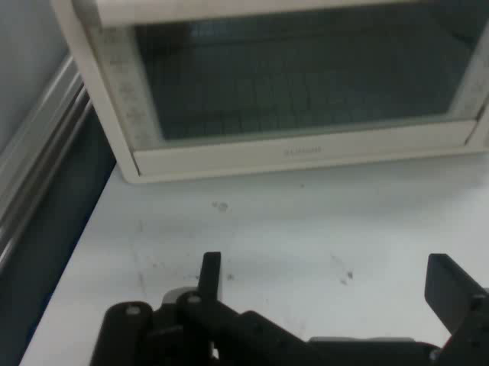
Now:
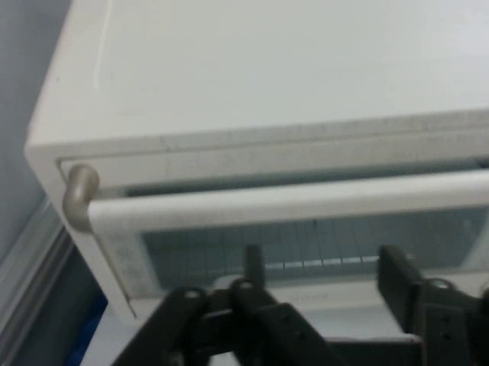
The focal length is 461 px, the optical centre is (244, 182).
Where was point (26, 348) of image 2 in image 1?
[28, 234]
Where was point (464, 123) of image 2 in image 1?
out of view
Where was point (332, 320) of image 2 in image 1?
[321, 180]
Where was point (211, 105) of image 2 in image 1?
out of view
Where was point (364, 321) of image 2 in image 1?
[351, 179]
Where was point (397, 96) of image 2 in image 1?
out of view
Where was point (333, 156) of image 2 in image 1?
out of view
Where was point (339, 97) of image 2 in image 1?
out of view
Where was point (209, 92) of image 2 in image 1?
out of view
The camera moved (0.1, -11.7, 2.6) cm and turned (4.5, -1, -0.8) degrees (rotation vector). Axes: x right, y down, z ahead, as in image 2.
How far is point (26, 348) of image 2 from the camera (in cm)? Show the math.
Same point in image 1: (28, 234)
Lens distortion: small
Corrected for the turn = (28, 234) rotated by (-4.5, 1, 0.8) degrees = (34, 268)
Disparity in y = 268 - 348 = -80 px
Pixels from centre = 268 - 182 = 86 px
Depth = (focal length * move down - pixels from centre * move ahead) / disparity = (461 * (-11.7) - 86 * 2.6) / (-80) = (-5393.7 - 223.6) / (-80) = -5617.3 / (-80) = 70.2 cm
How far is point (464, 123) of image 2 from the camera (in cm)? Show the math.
Same point in image 1: out of view, so can't triangulate
Depth ≈ 33.2 cm
